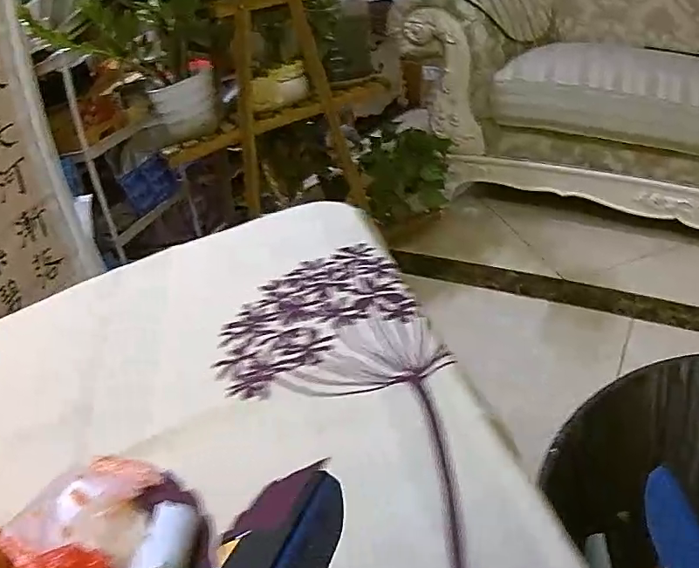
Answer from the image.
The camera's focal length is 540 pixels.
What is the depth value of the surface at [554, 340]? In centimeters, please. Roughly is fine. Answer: roughly 111 cm
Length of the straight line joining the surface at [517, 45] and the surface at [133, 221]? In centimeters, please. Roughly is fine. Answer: roughly 120 cm
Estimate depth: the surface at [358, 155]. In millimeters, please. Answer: roughly 1451 mm
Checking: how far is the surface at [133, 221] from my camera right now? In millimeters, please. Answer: roughly 1363 mm
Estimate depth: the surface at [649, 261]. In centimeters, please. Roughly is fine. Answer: roughly 127 cm
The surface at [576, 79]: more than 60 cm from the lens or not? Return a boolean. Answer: true
